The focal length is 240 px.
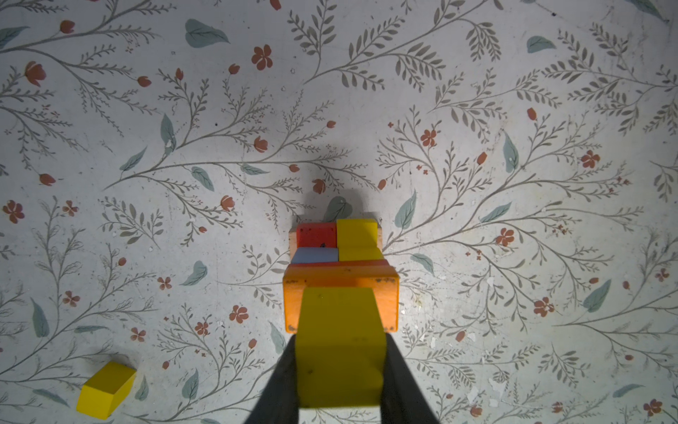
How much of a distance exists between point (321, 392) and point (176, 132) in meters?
0.201

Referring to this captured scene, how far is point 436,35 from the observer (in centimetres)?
18.3

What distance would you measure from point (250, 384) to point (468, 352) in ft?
0.682

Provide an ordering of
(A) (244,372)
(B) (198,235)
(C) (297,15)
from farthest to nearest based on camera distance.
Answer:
(A) (244,372) → (B) (198,235) → (C) (297,15)

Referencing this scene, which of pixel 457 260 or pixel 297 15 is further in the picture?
pixel 457 260

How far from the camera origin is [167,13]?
176 mm

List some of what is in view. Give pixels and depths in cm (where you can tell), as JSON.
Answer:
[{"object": "orange brick", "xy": [341, 283]}, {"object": "yellow block", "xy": [339, 349], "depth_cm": 7.9}, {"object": "loose yellow cube", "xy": [106, 389], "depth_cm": 19.8}]

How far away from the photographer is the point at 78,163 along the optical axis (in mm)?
191

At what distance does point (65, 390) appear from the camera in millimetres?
222

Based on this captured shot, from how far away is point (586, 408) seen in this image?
237mm

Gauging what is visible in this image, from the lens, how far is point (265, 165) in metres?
0.195

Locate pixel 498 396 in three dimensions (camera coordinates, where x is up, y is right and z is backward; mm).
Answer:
(-169, 156, -233)

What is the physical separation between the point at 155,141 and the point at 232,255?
10.4 cm

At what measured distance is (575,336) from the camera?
0.739ft

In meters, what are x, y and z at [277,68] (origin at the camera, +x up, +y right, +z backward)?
(0.103, -0.048, -0.184)

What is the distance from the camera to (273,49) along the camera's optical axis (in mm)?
182

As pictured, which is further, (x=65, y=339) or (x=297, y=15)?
(x=65, y=339)

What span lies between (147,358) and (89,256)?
9.9 centimetres
